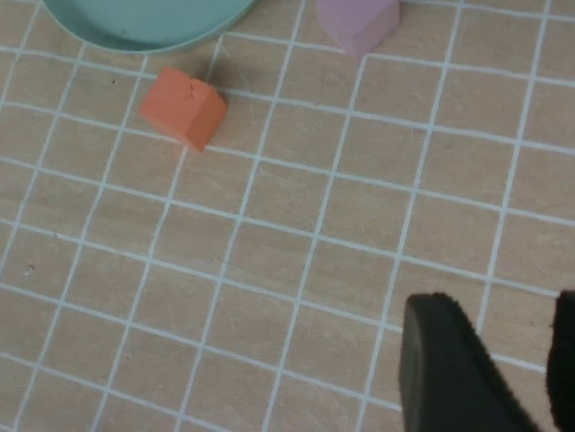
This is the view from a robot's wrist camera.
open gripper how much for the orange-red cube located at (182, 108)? I'd put it at 4.6 centimeters.
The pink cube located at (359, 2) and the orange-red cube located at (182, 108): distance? approx 12.0 centimeters
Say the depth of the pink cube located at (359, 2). Approximately 37.5 centimeters.
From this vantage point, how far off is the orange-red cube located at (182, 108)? Estimated at 38.5 centimeters.
